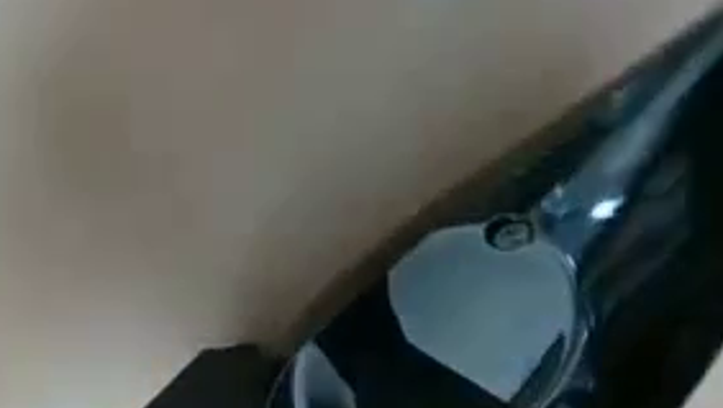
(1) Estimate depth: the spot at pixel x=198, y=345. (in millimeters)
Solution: Roughly 92 millimeters
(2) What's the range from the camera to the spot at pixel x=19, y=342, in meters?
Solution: Roughly 0.083 meters
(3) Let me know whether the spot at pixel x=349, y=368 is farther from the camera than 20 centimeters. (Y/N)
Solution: N
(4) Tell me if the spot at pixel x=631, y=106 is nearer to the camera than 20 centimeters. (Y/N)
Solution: Y
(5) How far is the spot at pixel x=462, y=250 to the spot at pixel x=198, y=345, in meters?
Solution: Roughly 0.033 meters
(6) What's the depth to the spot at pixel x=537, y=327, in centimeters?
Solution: Roughly 10.8 centimeters
